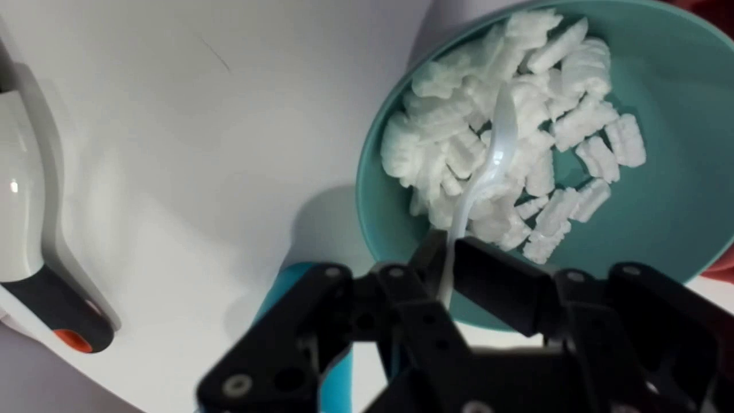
dist the green bowl near x=684, y=155 to the surface at x=70, y=267? 41.8 cm
Need to know if the surface at x=70, y=267 is further from the camera than the green bowl near x=684, y=155. Yes or no? Yes
Is the camera more than 10 cm away from the surface at x=343, y=196? Yes or no? Yes
Is the surface at x=314, y=346 less than 20 cm away from where the picture was taken? Yes or no? Yes
How far is the surface at x=624, y=206 from me, looking through this camera? 23.8 cm
Find the real distance, not the image one, between the surface at x=418, y=328 and the surface at x=24, y=239. 30.9 cm
How far off is the surface at x=24, y=239 from whoever took this picture? 28.2 cm
Along the viewing direction, how far away is the surface at x=53, y=42? 23.2 cm
